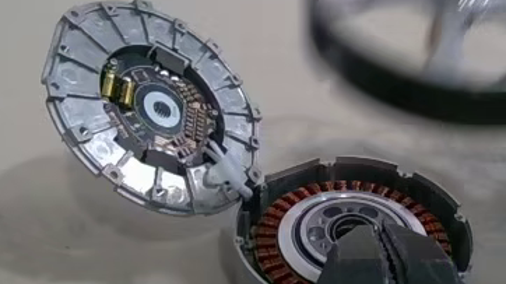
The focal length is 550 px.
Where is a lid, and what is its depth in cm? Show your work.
Pixel: (148, 104)
Edge pixels: (51, 43), (260, 179)
Apparent size = sqrt((260 - 51)^2 + (179 - 43)^2) = 249 px
Actual size: about 9.0 cm
Depth = focal length * actual size / apparent size = 550 * 9.0 / 249 = 19.9 cm
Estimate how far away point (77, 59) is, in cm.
18.8
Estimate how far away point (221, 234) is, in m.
0.238
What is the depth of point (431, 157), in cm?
29.6
